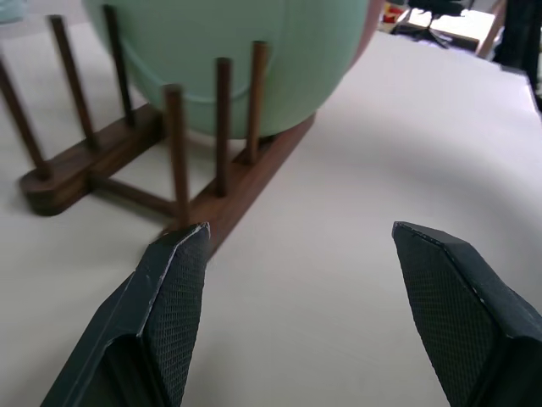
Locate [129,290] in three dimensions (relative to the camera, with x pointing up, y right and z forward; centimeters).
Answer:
(-1.7, -2.8, 6.6)

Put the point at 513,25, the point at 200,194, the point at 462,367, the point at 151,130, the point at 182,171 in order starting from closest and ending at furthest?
the point at 462,367 → the point at 182,171 → the point at 200,194 → the point at 151,130 → the point at 513,25

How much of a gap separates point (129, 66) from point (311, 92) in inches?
4.98

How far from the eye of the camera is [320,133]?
1.012 ft

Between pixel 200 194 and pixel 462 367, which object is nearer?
pixel 462 367

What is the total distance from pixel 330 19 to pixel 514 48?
1.178m

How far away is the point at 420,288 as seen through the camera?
3.43 inches

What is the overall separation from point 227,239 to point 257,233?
0.062 ft

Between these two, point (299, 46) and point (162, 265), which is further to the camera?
point (299, 46)

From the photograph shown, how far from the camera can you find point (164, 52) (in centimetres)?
20.9

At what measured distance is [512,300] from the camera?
2.46 inches

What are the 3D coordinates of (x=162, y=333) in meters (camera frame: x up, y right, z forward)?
(-0.025, -0.021, 0.065)

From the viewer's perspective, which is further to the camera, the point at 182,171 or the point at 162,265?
the point at 182,171

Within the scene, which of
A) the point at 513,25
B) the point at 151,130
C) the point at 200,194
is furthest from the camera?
the point at 513,25

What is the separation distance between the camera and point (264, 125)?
8.77 inches

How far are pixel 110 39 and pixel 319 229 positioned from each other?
0.181m

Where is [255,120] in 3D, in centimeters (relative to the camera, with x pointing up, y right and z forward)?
(5.2, -1.0, 20.6)

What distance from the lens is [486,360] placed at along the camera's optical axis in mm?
61

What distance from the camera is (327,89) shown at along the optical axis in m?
0.204

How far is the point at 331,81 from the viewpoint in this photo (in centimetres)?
19.9

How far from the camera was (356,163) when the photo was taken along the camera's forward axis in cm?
27.8

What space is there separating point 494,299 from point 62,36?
22.4cm

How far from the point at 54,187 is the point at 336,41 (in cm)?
18.0
